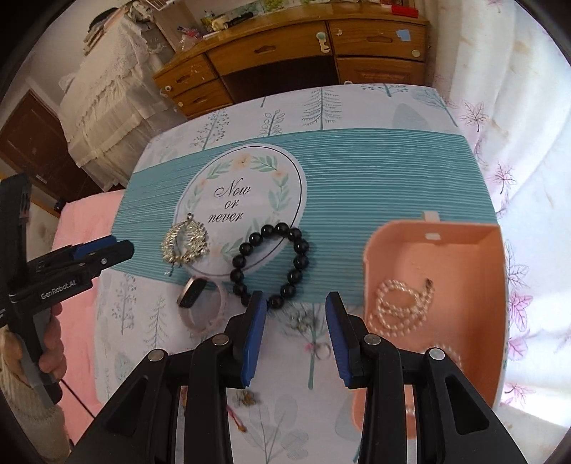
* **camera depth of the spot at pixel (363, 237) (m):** 0.214
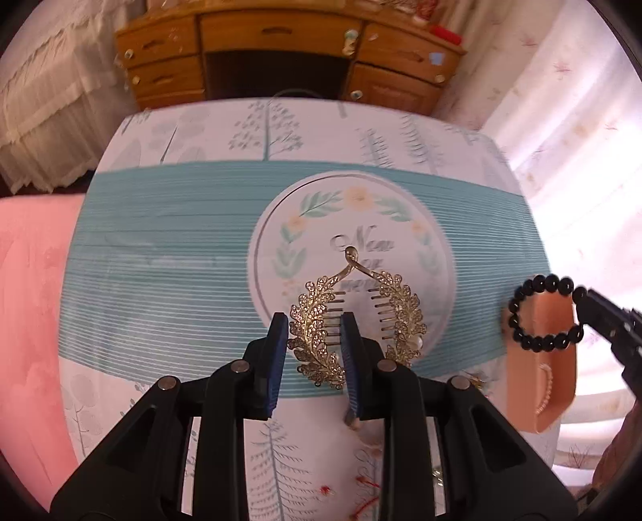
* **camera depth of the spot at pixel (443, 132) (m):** 0.326
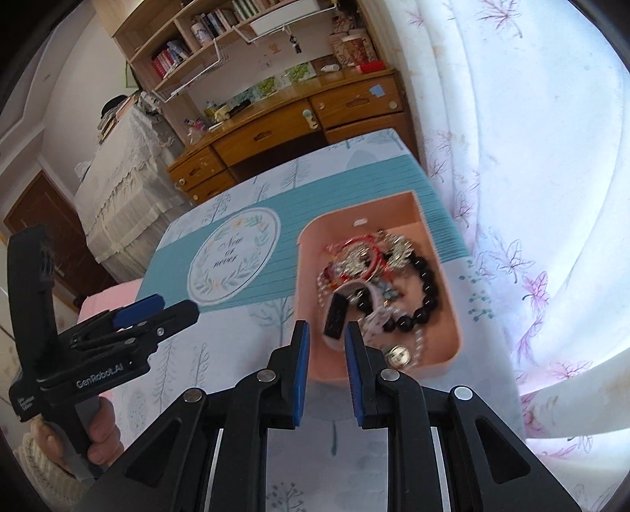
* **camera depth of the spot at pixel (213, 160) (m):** 0.983
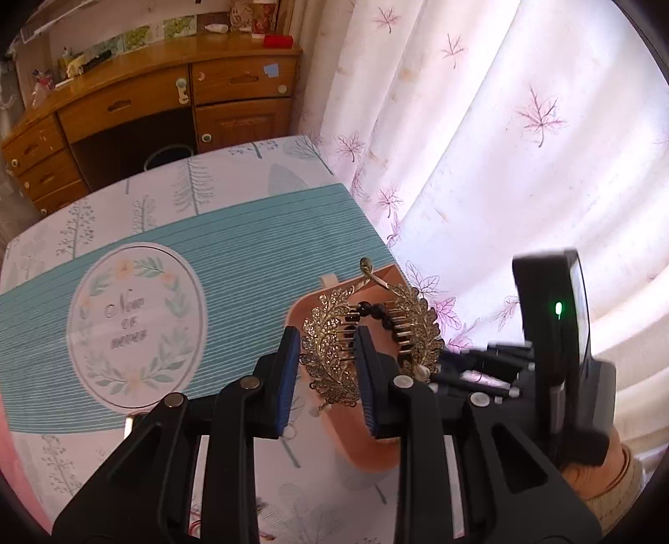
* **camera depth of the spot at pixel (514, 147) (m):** 0.217
